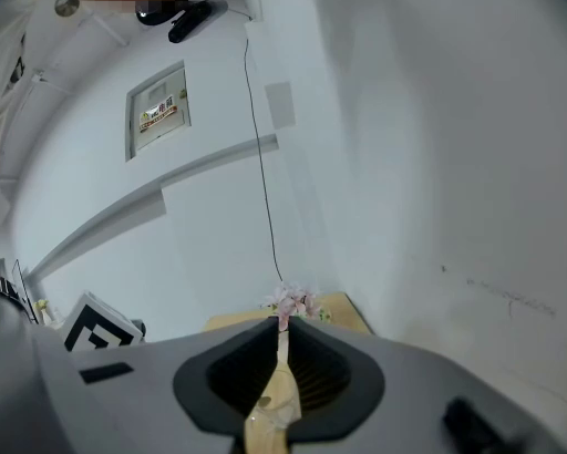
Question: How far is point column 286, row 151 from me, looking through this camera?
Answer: 741 mm.

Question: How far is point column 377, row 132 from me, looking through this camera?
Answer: 221 mm.

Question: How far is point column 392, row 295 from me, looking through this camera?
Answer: 286 mm.

